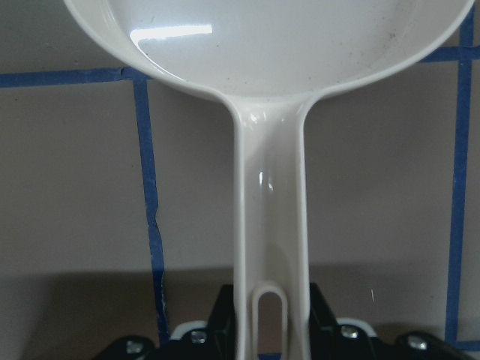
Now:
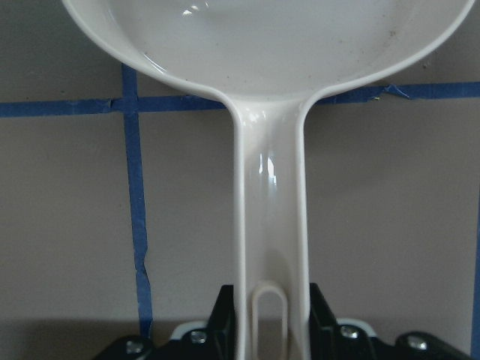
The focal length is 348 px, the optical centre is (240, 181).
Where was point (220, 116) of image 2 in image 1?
hidden
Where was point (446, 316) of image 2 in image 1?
[426, 260]
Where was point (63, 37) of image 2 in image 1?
hidden
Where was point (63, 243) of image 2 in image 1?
[80, 202]
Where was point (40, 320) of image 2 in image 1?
[61, 273]
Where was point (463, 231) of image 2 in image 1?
[440, 183]
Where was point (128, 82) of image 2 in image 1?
hidden
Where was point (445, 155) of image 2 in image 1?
[425, 115]
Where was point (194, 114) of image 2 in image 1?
hidden
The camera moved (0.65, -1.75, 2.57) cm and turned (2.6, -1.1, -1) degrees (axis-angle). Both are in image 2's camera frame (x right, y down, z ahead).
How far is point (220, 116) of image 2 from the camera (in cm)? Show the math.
Match in image 1: hidden, so can't triangulate
Depth ≈ 23.5 cm
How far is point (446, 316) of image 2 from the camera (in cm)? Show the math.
Match in image 1: (426, 260)
Lens distortion: small
Corrected for the turn = (426, 260) rotated by (-2.6, 1.1, 1) degrees = (435, 281)
Parallax in y = 281 − 316 = -35 px
Pixels from centre = 281 − 181 = 100 px
Depth = (focal length × move down − pixels from centre × move ahead) ÷ parallax = (348 × (-1.75) − 100 × 2.57) ÷ (-35) = (-609 − 257) ÷ (-35) = -866 ÷ (-35) = 24.7 cm
